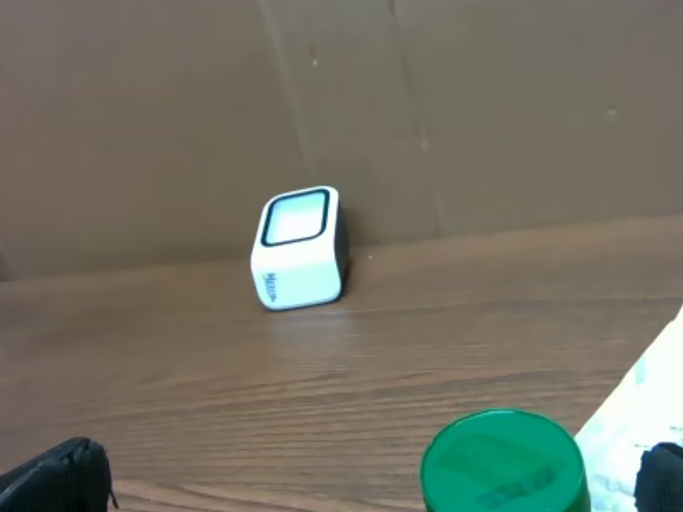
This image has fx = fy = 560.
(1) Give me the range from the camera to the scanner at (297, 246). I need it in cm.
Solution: Around 56.3 cm.
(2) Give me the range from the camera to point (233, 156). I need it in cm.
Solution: Around 71.4 cm.
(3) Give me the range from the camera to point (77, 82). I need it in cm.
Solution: Around 75.4 cm.
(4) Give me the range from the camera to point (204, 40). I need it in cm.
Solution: Around 65.3 cm.
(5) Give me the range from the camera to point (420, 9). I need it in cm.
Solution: Around 55.2 cm.
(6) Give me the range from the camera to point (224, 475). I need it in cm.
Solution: Around 37.8 cm.
